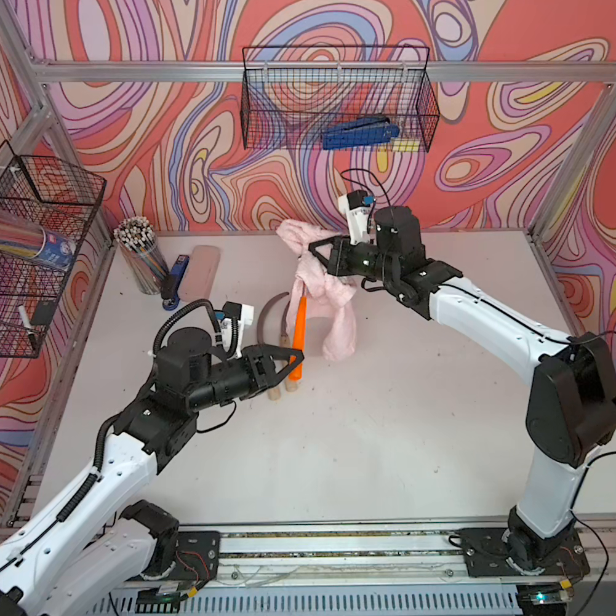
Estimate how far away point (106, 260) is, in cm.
121.5
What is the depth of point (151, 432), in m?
0.551
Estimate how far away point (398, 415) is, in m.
0.905
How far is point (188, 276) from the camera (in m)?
1.104
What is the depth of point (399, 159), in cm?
110.4
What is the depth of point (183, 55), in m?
0.907
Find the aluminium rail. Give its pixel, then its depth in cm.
(373, 573), 74.2 cm
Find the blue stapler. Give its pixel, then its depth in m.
(180, 261), 1.116 m
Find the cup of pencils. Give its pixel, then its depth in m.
(136, 237), 0.966 m
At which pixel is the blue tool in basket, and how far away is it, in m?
(371, 131), 0.927 m
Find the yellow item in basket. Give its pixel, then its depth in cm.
(400, 145), 85.7 cm
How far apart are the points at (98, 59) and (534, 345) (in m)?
0.931
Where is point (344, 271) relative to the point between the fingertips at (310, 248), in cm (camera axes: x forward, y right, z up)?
-7.9, 5.6, -4.2
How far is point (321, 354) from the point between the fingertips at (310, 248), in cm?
21.1
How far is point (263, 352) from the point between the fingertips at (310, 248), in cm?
25.2
